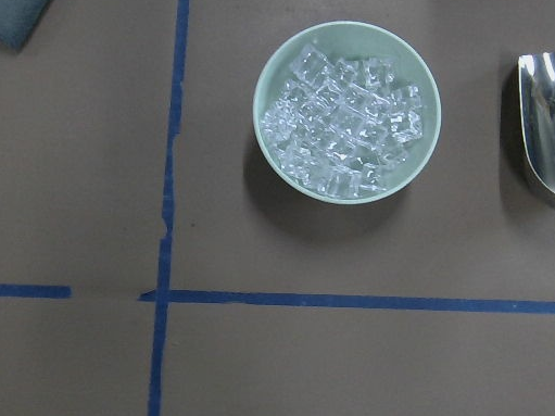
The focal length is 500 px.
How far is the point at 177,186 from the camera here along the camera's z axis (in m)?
0.411

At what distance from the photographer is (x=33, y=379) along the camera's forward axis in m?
0.387

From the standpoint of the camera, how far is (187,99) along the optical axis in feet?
1.380

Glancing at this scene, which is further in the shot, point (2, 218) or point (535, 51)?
point (535, 51)

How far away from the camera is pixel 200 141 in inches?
16.38

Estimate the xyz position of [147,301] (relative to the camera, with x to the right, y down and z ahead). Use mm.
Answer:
(-104, 74, 397)

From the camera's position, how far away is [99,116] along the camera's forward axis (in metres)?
0.417

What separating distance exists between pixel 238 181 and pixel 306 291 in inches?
4.14

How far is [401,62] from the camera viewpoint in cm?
37.8

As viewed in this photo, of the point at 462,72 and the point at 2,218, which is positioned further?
the point at 462,72

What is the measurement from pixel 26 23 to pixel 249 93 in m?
0.190

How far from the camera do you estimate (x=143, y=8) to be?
431 mm

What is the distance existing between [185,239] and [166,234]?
0.016 m

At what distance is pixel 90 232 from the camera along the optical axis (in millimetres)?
403

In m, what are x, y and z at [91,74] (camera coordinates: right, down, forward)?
(-0.154, -0.111, 0.421)

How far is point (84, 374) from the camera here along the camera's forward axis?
1.274 feet

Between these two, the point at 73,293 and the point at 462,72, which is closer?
the point at 73,293

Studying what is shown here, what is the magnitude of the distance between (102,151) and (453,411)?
1.151ft

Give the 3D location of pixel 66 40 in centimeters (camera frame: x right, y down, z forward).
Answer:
(-17.6, -14.0, 42.5)

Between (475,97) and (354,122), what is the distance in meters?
0.121

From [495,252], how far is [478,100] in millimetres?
129
